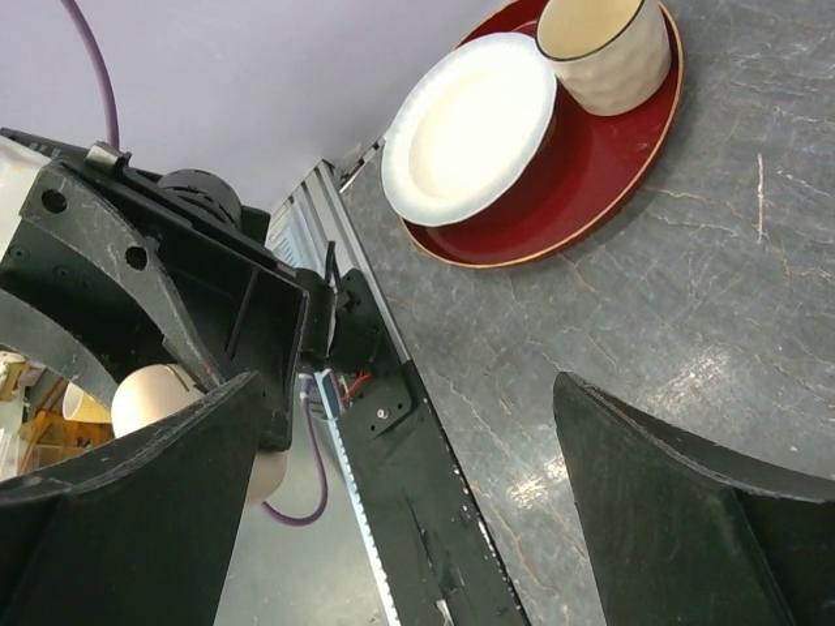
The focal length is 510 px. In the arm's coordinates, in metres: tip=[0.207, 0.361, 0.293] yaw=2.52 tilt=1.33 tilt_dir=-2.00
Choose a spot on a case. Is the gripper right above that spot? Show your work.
Case: pixel (148, 398)
Where the gripper would land: (659, 466)
Offset right in the image ≈ -0.061 m
Offset up in the image ≈ -0.003 m
Image right, in the arm's axes = (cos(yaw), sin(yaw)) = (cos(2.52), sin(2.52)) = (-0.813, 0.582)
Image up, in the arm's axes = (-sin(yaw), cos(yaw)) = (-0.582, -0.813)
Move = offset right × image right + offset up × image up = -0.061 × (-0.813, 0.582) + (-0.003) × (-0.582, -0.813) = (0.051, -0.033) m
Goal = tip + move = (0.207, 0.361) + (0.051, -0.033) = (0.258, 0.328) m
Distance to move = √(0.051² + (-0.033)²) = 0.061 m
Lined up (within 0.02 m)? 0.061 ≥ 0.02, so no
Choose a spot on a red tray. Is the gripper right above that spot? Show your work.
Red tray: pixel (600, 170)
Where the gripper would land: (659, 466)
Offset right in the image ≈ 0.000 m
Offset up in the image ≈ 0.247 m
Image right, in the arm's axes = (cos(yaw), sin(yaw)) = (cos(2.52), sin(2.52)) = (-0.813, 0.582)
Image up, in the arm's axes = (-sin(yaw), cos(yaw)) = (-0.582, -0.813)
Move = offset right × image right + offset up × image up = 0.000 × (-0.813, 0.582) + 0.247 × (-0.582, -0.813) = (-0.144, -0.201) m
Goal = tip + move = (0.207, 0.361) + (-0.144, -0.201) = (0.063, 0.160) m
Distance to move = √((-0.144)² + (-0.201)²) = 0.247 m
Lined up (within 0.02 m)? 0.247 ≥ 0.02, so no
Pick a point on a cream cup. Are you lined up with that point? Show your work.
Cream cup: pixel (603, 46)
Where the gripper would land: (659, 466)
Offset right in the image ≈ 0.039 m (measured parallel to the ground, though from here the point appears left of the landing spot)
Offset up in the image ≈ 0.284 m
Image right, in the arm's axes = (cos(yaw), sin(yaw)) = (cos(2.52), sin(2.52)) = (-0.813, 0.582)
Image up, in the arm's axes = (-sin(yaw), cos(yaw)) = (-0.582, -0.813)
Move = offset right × image right + offset up × image up = 0.039 × (-0.813, 0.582) + 0.284 × (-0.582, -0.813) = (-0.197, -0.208) m
Goal = tip + move = (0.207, 0.361) + (-0.197, -0.208) = (0.010, 0.153) m
Distance to move = √((-0.197)² + (-0.208)²) = 0.286 m
Lined up (within 0.02 m)? 0.286 ≥ 0.02, so no
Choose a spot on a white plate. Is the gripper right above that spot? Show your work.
White plate: pixel (470, 124)
Where the gripper would land: (659, 466)
Offset right in the image ≈ -0.116 m
Offset up in the image ≈ 0.352 m
Image right, in the arm's axes = (cos(yaw), sin(yaw)) = (cos(2.52), sin(2.52)) = (-0.813, 0.582)
Image up, in the arm's axes = (-sin(yaw), cos(yaw)) = (-0.582, -0.813)
Move = offset right × image right + offset up × image up = -0.116 × (-0.813, 0.582) + 0.352 × (-0.582, -0.813) = (-0.111, -0.354) m
Goal = tip + move = (0.207, 0.361) + (-0.111, -0.354) = (0.096, 0.007) m
Distance to move = √((-0.111)² + (-0.354)²) = 0.371 m
Lined up (within 0.02 m)? 0.371 ≥ 0.02, so no
